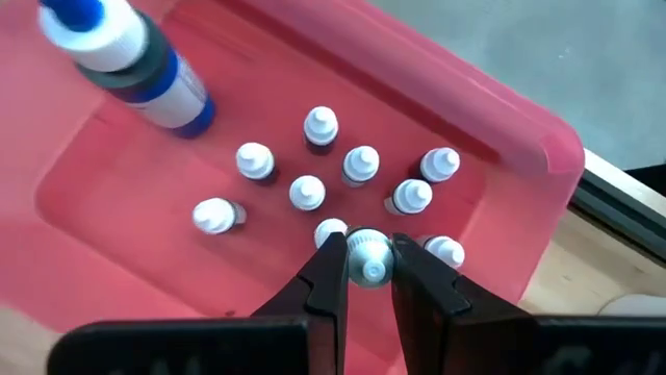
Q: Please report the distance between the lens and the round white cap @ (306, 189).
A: 16.1 centimeters
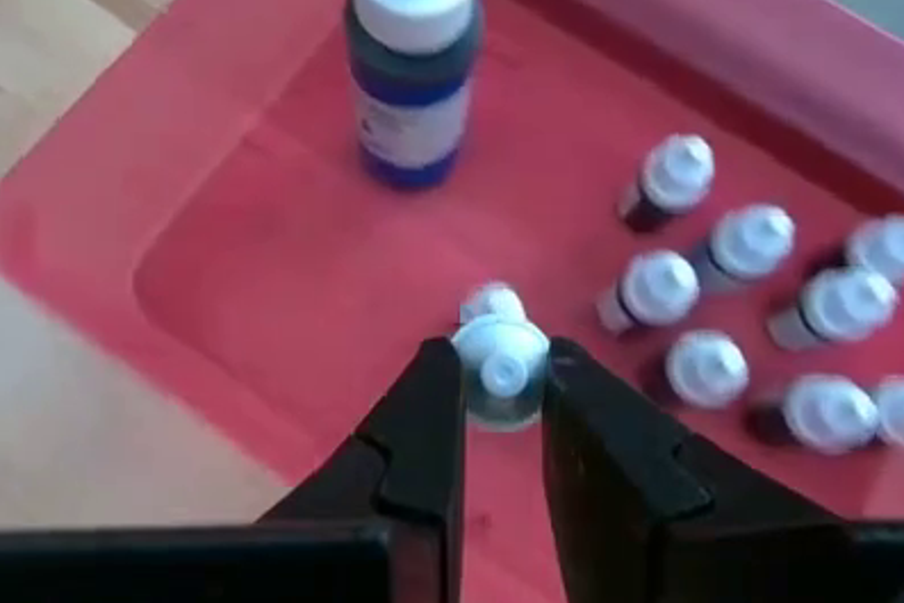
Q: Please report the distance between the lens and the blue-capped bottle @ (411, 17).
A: 16.1 centimeters
